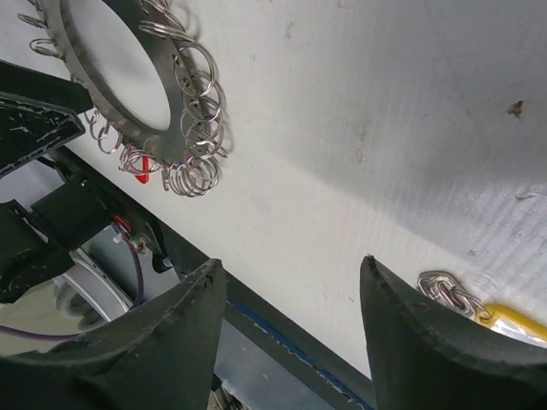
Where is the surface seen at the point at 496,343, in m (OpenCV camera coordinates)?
(0.039, 0.024, 0.069)

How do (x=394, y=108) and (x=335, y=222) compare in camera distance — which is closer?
(x=394, y=108)

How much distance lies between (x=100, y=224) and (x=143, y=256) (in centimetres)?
8.5

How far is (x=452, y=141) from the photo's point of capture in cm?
12.4

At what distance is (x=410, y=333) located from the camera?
0.262 ft

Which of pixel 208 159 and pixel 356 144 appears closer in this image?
pixel 356 144

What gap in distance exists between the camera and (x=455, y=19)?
0.334 ft

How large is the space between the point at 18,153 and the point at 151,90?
0.074m

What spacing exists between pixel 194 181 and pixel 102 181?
207 mm

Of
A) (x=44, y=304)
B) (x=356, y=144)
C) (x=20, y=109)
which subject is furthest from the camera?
(x=44, y=304)

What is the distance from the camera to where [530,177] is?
4.48 inches

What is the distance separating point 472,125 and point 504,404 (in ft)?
0.293

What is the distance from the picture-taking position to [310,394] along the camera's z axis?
1.372ft

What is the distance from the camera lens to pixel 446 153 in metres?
0.128

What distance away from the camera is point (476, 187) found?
0.420ft

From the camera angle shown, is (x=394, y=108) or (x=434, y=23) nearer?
(x=434, y=23)

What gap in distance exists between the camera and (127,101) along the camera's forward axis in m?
0.263

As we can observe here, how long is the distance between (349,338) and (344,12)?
20.4 cm

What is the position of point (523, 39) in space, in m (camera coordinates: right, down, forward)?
(0.059, -0.039, 0.094)

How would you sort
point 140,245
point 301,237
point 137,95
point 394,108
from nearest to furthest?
point 394,108 < point 301,237 < point 137,95 < point 140,245

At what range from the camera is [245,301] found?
0.368 metres

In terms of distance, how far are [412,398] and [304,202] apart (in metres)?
0.128

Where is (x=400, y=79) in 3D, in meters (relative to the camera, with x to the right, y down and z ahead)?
(0.038, -0.038, 0.123)
